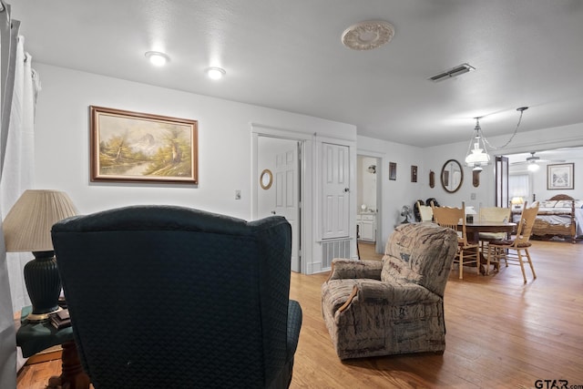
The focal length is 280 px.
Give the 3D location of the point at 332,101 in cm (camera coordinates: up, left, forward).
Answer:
(119, -53, 355)

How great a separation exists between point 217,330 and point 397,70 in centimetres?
271

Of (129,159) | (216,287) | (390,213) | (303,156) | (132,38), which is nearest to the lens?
(216,287)

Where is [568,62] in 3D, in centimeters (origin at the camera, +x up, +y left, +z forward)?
(117, -246, 247)

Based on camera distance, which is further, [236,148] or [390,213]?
[390,213]

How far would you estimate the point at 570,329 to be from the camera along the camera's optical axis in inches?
91.0

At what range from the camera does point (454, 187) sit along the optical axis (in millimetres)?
6336

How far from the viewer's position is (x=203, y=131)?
10.7 feet

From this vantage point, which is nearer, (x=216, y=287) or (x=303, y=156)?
(x=216, y=287)

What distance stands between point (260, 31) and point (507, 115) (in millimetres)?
4017

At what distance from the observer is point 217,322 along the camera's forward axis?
78 centimetres

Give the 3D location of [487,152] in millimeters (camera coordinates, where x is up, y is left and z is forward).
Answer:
(861, -4032, 5711)

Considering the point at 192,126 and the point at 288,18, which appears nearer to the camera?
the point at 288,18

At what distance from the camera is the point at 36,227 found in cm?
130

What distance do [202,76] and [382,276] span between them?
2.53 metres

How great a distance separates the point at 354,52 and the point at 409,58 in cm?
50

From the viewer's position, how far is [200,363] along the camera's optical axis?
2.68 ft

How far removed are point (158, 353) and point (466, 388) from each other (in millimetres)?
1714

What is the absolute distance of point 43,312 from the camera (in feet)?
4.52

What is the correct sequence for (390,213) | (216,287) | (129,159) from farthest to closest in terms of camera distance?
(390,213)
(129,159)
(216,287)

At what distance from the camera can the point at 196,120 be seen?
10.5 feet

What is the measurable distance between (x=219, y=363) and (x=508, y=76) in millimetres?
3506

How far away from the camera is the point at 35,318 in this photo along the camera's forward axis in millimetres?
1357
